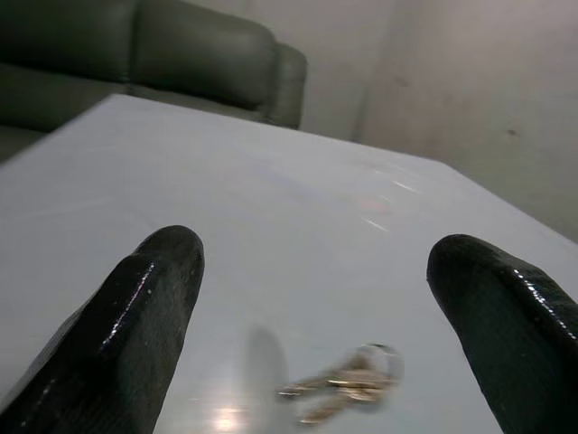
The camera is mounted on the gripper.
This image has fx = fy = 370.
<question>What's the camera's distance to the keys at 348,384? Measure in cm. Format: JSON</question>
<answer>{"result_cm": 19.0}</answer>
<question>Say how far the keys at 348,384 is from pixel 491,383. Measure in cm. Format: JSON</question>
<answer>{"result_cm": 12.6}</answer>
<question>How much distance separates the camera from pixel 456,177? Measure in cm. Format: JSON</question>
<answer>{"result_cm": 77.8}</answer>
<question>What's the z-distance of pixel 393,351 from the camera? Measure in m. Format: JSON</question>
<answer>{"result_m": 0.220}</answer>
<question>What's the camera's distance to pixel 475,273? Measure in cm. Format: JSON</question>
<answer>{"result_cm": 8.2}</answer>
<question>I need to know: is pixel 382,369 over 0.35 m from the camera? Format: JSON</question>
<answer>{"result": false}</answer>
